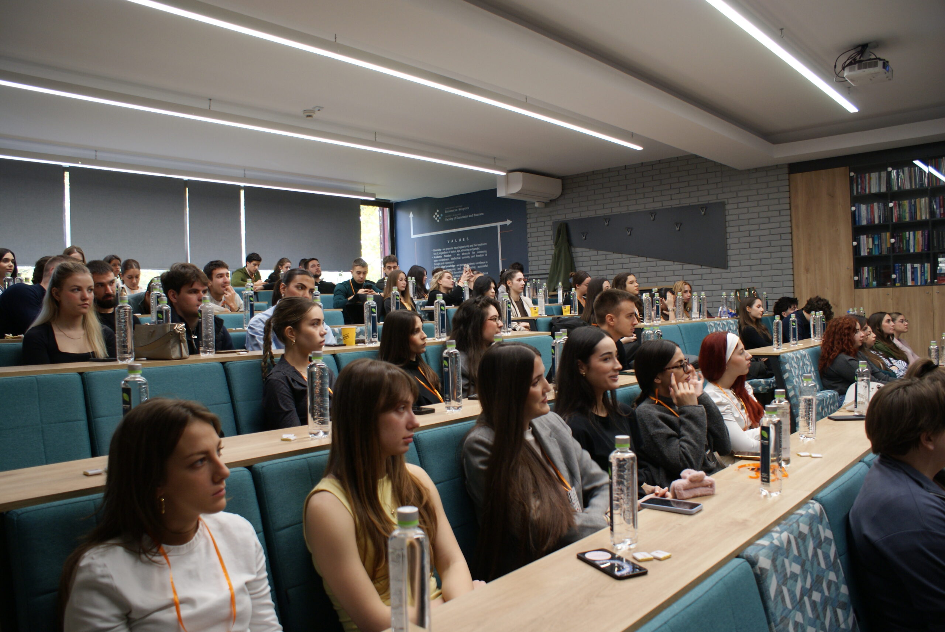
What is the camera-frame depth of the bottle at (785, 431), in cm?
243.0
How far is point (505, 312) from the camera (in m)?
4.298
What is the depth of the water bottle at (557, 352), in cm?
317.0
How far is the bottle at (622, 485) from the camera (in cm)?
153.6
